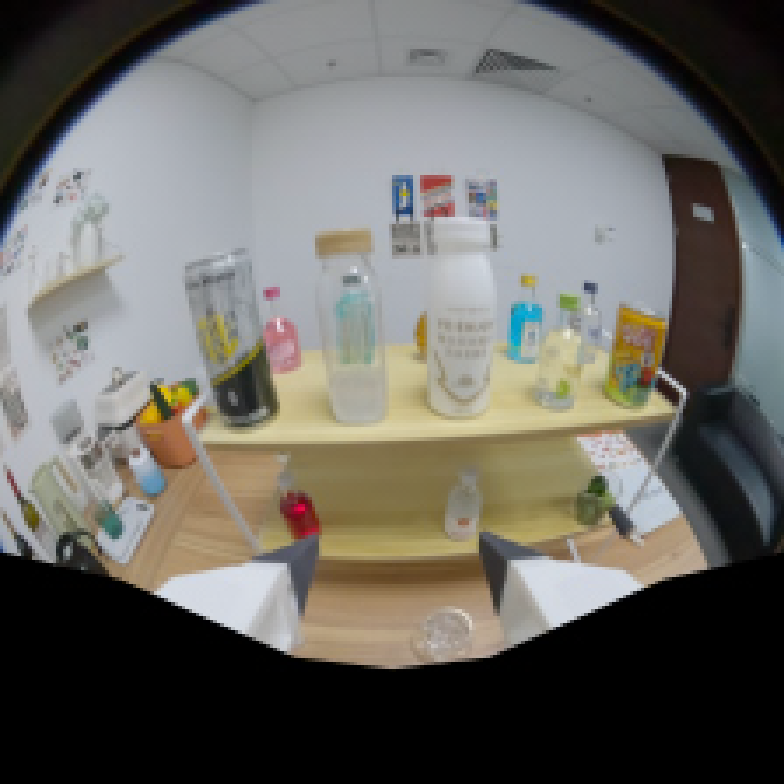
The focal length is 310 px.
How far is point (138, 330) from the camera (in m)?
0.81
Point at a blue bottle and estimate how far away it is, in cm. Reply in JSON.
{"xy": [526, 320], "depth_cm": 30.0}
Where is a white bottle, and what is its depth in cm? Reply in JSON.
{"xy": [460, 281], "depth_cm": 18.9}
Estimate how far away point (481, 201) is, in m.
1.63
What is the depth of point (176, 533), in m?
0.48
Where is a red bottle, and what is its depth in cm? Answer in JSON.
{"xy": [299, 509], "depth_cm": 30.0}
